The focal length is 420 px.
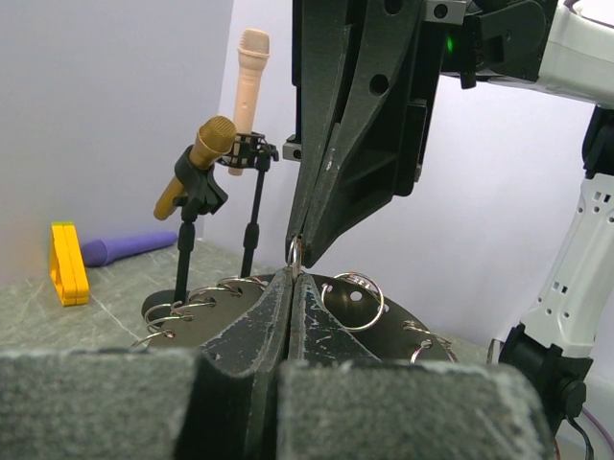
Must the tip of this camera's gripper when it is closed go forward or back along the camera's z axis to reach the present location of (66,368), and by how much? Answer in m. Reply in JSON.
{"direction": "back", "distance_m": 0.116}

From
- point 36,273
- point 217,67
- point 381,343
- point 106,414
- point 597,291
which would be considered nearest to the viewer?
point 106,414

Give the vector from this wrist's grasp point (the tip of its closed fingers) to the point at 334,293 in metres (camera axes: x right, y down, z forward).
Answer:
(0.014, 0.005, 0.003)

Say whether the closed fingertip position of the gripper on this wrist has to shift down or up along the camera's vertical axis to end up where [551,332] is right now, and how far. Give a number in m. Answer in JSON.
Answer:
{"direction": "down", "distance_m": 0.094}

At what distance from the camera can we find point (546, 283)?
1.526ft

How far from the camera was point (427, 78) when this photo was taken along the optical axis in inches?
7.98

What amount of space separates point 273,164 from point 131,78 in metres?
0.330

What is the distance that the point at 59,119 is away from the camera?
0.658 m

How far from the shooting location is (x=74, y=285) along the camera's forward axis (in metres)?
0.621

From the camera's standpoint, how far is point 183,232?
62.5cm

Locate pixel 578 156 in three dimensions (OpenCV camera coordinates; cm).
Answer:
(44.8, -12.1, 67.2)

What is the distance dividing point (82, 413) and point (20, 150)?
72.8 cm

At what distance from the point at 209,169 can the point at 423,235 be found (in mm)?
434

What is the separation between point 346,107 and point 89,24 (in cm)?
65.7

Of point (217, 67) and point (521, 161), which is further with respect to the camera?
point (217, 67)

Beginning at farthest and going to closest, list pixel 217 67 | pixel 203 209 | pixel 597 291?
pixel 217 67
pixel 203 209
pixel 597 291

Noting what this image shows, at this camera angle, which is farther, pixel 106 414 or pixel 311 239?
pixel 311 239

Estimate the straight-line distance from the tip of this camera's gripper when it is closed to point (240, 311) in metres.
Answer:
0.026

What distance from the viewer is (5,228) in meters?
0.633

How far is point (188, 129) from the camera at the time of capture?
91.0cm

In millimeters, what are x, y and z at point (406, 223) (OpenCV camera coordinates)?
(197, -12, 817)

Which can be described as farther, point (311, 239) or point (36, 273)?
point (36, 273)

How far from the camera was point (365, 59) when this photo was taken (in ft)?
0.573

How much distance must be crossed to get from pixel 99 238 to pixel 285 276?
757 millimetres

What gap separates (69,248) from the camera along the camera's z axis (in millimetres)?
651

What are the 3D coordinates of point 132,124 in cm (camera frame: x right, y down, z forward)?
(-32.6, -19.9, 77.9)
